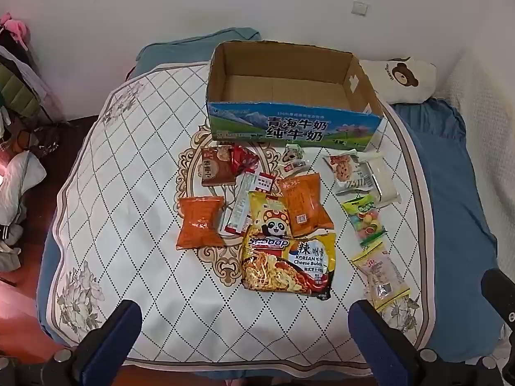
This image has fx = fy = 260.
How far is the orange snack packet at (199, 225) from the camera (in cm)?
64.2
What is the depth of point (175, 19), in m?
1.067
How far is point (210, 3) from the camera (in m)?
0.966
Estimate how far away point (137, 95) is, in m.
0.802
